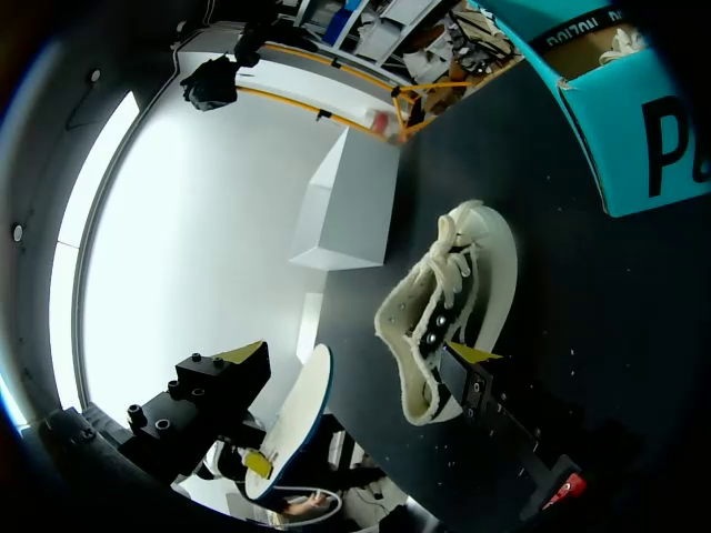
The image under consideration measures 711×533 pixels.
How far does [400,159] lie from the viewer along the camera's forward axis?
50.8 centimetres

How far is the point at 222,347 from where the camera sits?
4.452 ft

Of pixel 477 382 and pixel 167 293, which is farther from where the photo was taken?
pixel 167 293

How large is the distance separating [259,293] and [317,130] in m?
1.37

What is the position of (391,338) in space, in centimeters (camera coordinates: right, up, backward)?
(3.9, -8.4, -25.5)

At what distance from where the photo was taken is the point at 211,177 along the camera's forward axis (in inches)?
54.55

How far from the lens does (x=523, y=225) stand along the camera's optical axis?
0.21 metres

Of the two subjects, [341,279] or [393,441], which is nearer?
[393,441]

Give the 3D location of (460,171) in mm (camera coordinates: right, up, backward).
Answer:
(161, 144, -321)

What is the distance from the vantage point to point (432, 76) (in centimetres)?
160.8

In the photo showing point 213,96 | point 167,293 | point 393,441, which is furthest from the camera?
point 167,293

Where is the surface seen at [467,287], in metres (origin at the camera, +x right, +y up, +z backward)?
(0.104, -0.022, -0.205)

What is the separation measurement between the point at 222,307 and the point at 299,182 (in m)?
1.05

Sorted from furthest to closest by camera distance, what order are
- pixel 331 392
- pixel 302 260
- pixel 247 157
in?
pixel 247 157
pixel 302 260
pixel 331 392

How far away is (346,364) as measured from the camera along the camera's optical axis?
517 mm

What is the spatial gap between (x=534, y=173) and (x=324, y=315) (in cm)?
66.8

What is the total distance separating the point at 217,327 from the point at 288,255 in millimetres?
718

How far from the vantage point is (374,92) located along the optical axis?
1.75 meters

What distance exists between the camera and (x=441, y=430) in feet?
0.75

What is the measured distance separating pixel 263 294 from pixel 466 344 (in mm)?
1506

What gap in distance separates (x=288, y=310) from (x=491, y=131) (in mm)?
1552

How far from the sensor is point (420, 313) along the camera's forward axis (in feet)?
0.84

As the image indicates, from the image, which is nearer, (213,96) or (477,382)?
(477,382)
